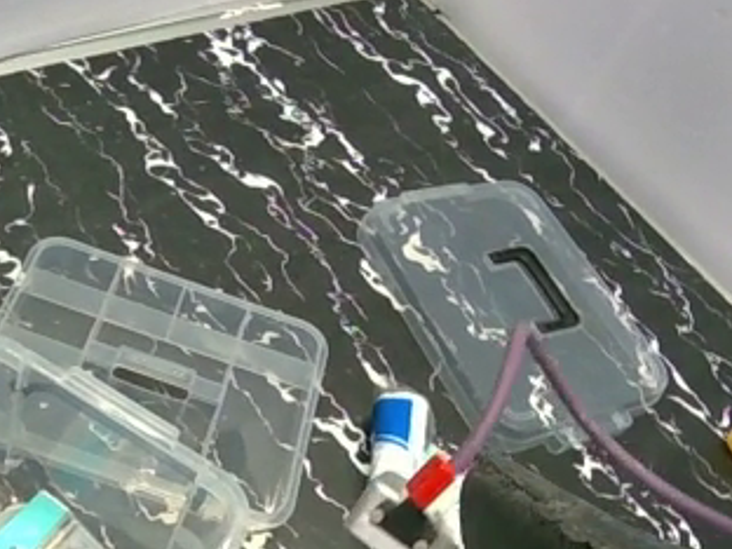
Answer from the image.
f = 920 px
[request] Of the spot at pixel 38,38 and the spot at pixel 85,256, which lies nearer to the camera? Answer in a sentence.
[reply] Of the spot at pixel 38,38 and the spot at pixel 85,256, the lower depth value goes to the spot at pixel 85,256.
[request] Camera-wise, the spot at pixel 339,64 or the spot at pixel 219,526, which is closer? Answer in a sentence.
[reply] Comparing how far the spot at pixel 339,64 and the spot at pixel 219,526 are from the camera, the nearer is the spot at pixel 219,526.
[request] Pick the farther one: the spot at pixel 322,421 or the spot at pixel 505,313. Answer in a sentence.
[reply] As for the spot at pixel 322,421 and the spot at pixel 505,313, the farther away is the spot at pixel 505,313.
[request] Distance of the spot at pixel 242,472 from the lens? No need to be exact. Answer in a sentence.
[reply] The estimated depth of the spot at pixel 242,472 from the camera is 553 millimeters.
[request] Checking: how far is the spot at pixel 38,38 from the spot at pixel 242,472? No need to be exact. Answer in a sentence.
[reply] The straight-line distance between the spot at pixel 38,38 and the spot at pixel 242,472 is 417 millimeters.
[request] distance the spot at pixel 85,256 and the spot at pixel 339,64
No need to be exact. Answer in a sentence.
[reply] The distance separating the spot at pixel 85,256 and the spot at pixel 339,64 is roughly 357 millimeters.
